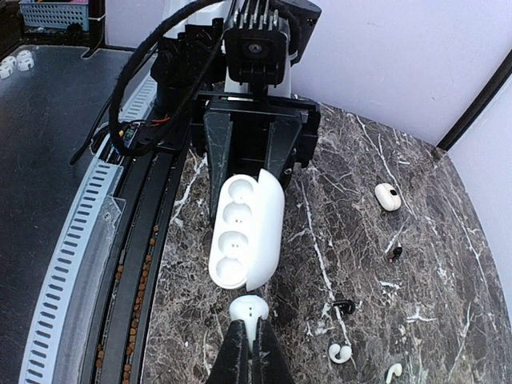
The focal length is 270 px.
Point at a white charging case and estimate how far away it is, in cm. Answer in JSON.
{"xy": [246, 242], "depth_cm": 14.4}
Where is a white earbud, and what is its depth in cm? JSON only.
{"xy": [346, 351], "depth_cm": 26.8}
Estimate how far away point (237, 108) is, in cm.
19.0
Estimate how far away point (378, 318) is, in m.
0.315
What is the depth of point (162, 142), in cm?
38.6
